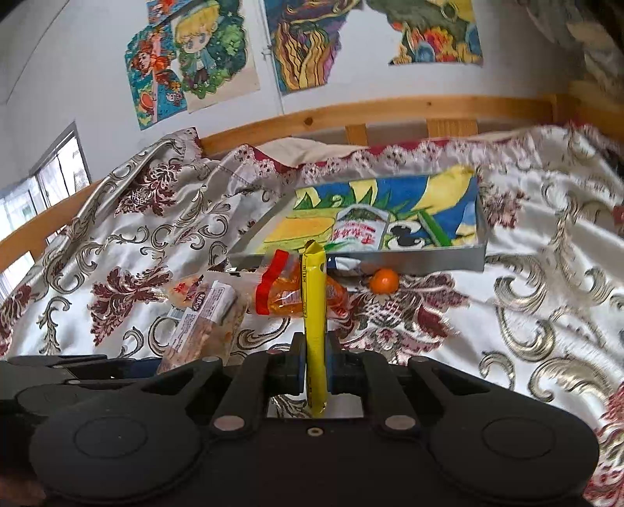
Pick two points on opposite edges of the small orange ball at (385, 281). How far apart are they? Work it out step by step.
Actual size ~ 3.3 cm
Opposite edges: (368, 281), (399, 281)
Apparent size = 399 - 368 = 31 px
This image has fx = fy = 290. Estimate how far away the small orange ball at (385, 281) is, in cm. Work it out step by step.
Distance = focal length * actual size / apparent size = 290 * 3.3 / 31 = 30.9 cm
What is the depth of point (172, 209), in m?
0.571
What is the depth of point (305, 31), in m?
0.555
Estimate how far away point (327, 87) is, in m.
0.632
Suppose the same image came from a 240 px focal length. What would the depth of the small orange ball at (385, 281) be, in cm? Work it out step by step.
Distance = focal length * actual size / apparent size = 240 * 3.3 / 31 = 25.5 cm
